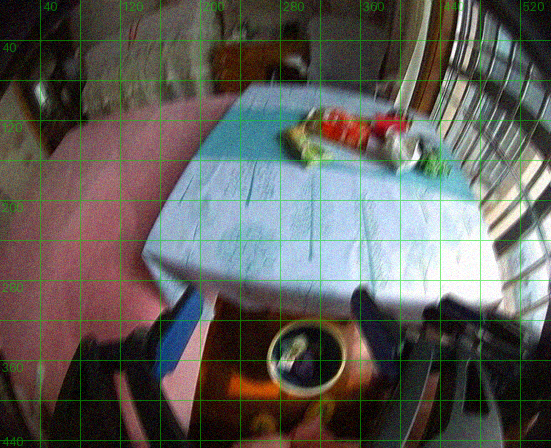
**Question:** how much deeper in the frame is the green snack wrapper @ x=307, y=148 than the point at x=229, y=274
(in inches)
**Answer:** approx. 4 inches

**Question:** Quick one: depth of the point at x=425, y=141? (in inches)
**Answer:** approx. 14 inches

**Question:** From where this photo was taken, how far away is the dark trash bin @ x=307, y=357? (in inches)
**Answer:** approx. 27 inches

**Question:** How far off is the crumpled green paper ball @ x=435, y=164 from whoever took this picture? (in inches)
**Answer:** approx. 13 inches

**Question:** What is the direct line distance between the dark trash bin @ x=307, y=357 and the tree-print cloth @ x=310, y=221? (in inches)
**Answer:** approx. 25 inches

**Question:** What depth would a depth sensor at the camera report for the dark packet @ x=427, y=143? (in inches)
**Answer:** approx. 14 inches

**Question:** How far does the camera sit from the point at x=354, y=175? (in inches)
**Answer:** approx. 14 inches

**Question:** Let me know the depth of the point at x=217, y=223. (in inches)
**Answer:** approx. 12 inches

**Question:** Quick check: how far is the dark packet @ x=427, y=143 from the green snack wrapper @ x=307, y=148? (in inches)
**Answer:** approx. 11 inches

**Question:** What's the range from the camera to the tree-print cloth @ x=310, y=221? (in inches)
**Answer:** approx. 12 inches

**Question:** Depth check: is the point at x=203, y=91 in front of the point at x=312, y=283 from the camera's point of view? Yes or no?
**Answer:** no

